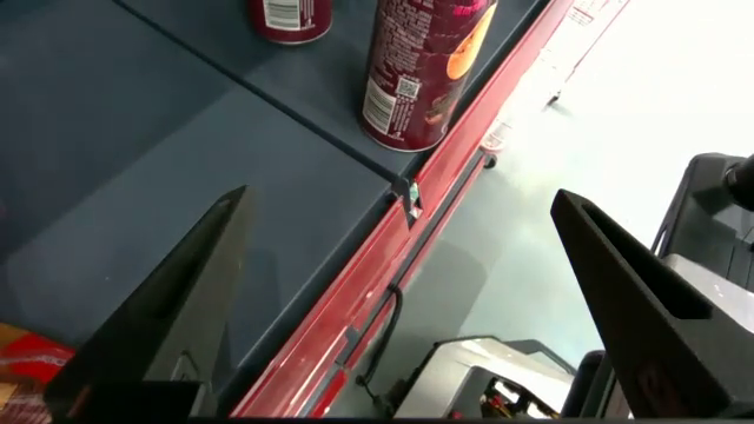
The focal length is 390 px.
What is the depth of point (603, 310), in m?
0.101
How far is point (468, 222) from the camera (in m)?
1.380
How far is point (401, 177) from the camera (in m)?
0.265
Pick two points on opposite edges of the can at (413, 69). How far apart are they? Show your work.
Physical span ≈ 5.8 cm
Opposite edges: (371, 62), (467, 78)
Span in the image = √((467 - 371)² + (78 - 62)²) = 97 px
